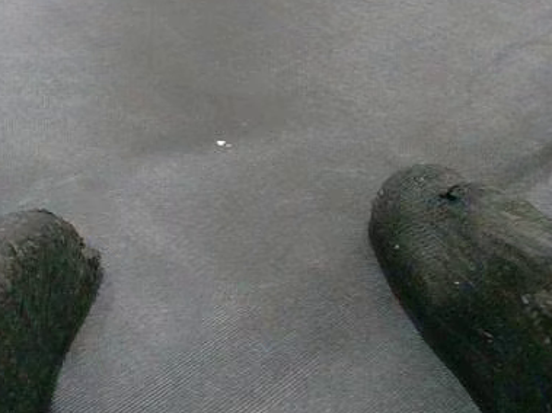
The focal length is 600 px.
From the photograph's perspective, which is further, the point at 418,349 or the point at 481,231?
the point at 418,349

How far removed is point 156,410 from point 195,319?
1.7 centimetres

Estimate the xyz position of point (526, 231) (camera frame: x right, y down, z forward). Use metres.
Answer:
(0.029, 0.003, 0.073)

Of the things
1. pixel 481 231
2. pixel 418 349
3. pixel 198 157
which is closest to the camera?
pixel 481 231

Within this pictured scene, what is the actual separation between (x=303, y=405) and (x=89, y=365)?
3.4cm

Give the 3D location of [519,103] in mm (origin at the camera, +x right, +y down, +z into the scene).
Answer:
(56, -24, 143)

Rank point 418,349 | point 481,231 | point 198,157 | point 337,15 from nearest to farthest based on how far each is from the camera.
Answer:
1. point 481,231
2. point 418,349
3. point 198,157
4. point 337,15

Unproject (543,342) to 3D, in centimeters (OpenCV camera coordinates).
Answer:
(2.8, 1.4, 6.7)

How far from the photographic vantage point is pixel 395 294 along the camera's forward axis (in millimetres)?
107

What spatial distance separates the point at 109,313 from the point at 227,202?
1.26 inches

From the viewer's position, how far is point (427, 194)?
9.2 centimetres

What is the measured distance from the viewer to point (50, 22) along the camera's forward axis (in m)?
0.151

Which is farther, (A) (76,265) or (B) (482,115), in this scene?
(B) (482,115)

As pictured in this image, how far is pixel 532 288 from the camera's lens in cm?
6.8

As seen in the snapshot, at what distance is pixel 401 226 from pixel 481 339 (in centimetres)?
2.3

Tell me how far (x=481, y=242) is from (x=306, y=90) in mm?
73

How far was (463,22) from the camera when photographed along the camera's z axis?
163 mm

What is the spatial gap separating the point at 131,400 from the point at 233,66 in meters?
0.084

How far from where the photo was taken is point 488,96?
0.144 metres

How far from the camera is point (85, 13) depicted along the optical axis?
0.506ft

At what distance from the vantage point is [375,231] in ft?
0.354

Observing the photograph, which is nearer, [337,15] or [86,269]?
[86,269]

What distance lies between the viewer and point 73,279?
9.1 cm
